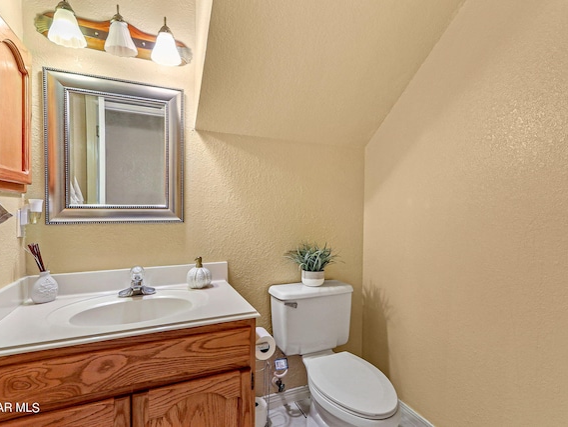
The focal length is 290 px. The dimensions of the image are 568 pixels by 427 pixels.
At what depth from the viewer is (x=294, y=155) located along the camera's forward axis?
174 centimetres

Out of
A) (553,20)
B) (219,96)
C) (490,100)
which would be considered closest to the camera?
(553,20)

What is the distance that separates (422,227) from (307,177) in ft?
2.28

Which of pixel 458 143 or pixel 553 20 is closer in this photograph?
pixel 553 20

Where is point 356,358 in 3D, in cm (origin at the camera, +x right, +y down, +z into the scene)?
(37, 74, 150)

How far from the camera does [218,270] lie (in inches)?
61.0

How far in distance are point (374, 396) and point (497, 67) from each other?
1.42 meters

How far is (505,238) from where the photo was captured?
1.13 metres

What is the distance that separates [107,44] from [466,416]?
7.41ft

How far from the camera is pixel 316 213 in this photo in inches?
70.9

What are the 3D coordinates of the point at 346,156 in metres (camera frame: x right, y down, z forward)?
(0.40, -0.36, 1.86)

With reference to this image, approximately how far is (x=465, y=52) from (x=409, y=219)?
803mm

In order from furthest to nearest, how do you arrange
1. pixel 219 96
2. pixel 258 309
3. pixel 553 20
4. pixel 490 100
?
pixel 258 309, pixel 219 96, pixel 490 100, pixel 553 20

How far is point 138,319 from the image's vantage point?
1.27m

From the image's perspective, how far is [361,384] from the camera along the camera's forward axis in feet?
4.22

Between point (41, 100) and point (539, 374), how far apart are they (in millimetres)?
2219

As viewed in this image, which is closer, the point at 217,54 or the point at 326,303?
the point at 217,54

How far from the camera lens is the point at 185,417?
102cm

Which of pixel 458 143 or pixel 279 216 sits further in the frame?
pixel 279 216

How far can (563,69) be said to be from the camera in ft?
3.19

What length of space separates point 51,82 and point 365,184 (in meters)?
1.69

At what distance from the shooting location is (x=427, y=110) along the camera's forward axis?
1.45 meters

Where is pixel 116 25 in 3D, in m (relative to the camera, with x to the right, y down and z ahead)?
(-0.72, -0.80, 1.27)
